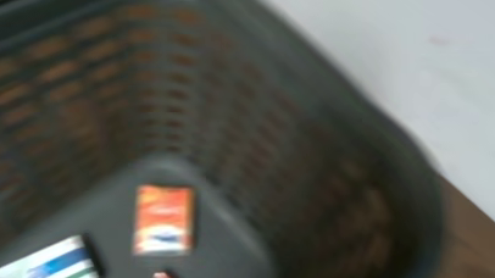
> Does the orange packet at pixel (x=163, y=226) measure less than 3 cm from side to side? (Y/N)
N
